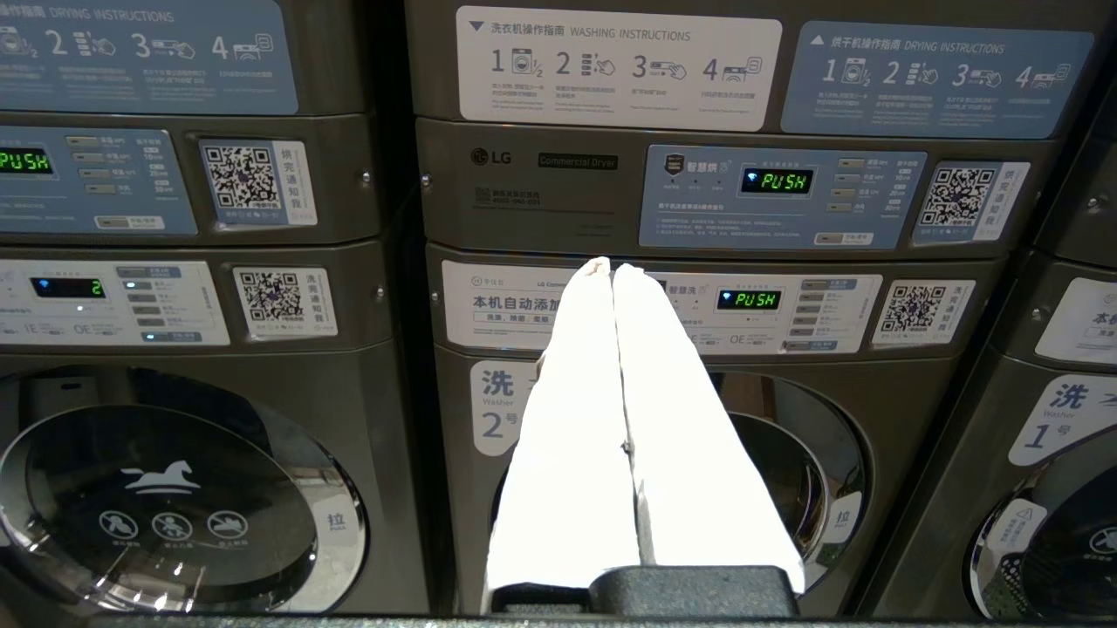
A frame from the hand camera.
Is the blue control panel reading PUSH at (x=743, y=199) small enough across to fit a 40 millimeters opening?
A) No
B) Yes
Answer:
A) No
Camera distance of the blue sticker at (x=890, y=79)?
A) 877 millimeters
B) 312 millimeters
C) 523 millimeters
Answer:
C) 523 millimeters
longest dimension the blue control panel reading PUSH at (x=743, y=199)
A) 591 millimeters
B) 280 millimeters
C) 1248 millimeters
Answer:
B) 280 millimeters
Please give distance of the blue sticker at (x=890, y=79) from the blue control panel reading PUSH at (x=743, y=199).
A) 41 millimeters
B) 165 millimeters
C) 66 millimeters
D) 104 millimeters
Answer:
B) 165 millimeters
